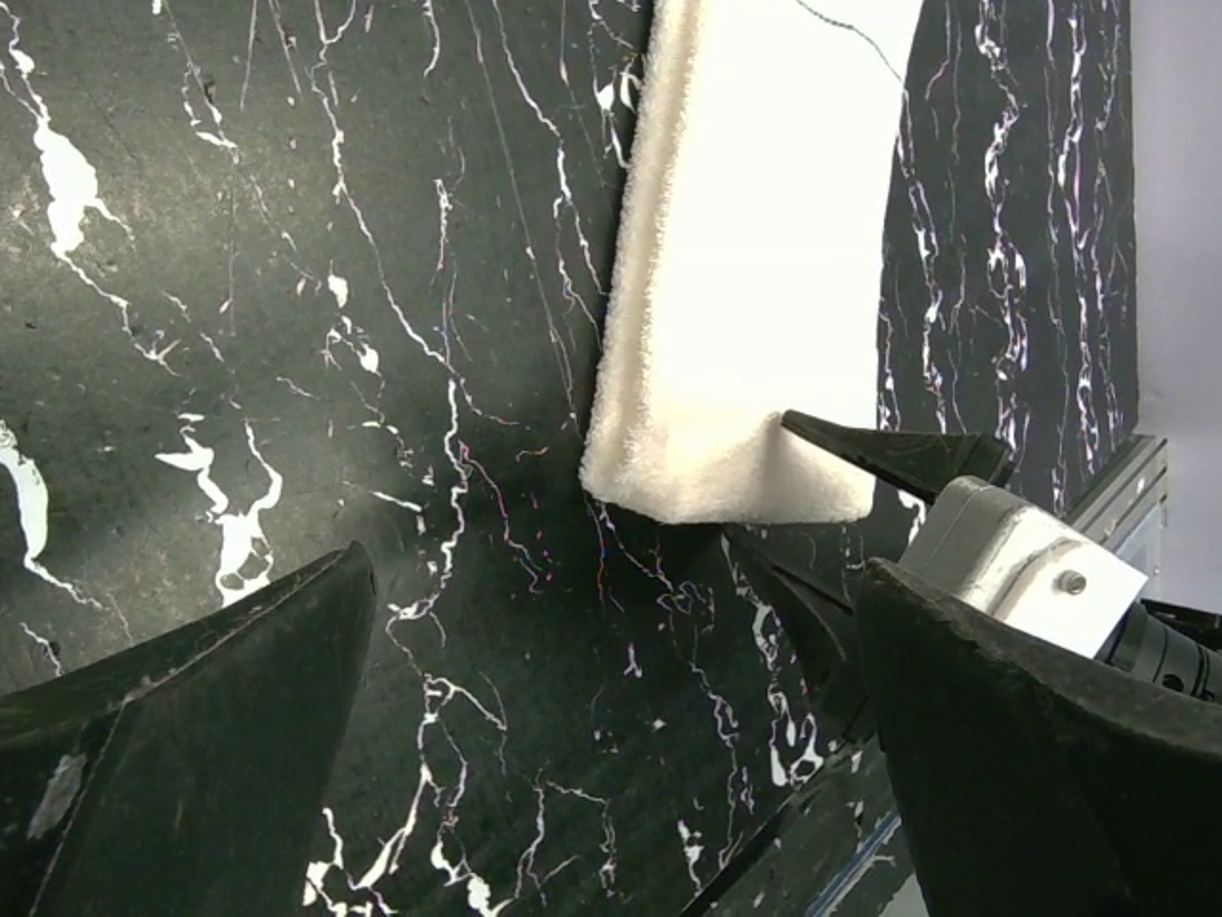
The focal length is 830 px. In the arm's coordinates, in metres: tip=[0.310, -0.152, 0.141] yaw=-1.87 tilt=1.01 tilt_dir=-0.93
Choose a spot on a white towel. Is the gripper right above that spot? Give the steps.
White towel: pixel (772, 96)
Where the gripper would land: (318, 492)
Offset right in the picture ≈ 0.180 m
Offset up in the picture ≈ 0.143 m
Picture right, in the arm's axes = (cos(yaw), sin(yaw)) = (cos(-1.87), sin(-1.87)) = (-0.295, -0.956)
Picture up, in the arm's axes = (-sin(yaw), cos(yaw)) = (0.956, -0.295)
Move = offset right × picture right + offset up × picture up = 0.180 × (-0.295, -0.956) + 0.143 × (0.956, -0.295) = (0.084, -0.214) m
New position = tip + move = (0.310, -0.152) + (0.084, -0.214) = (0.394, -0.366) m
Length of the move = √(0.084² + (-0.214)²) = 0.230 m
Lined up (within 0.02 m)? 0.230 ≥ 0.02, so no
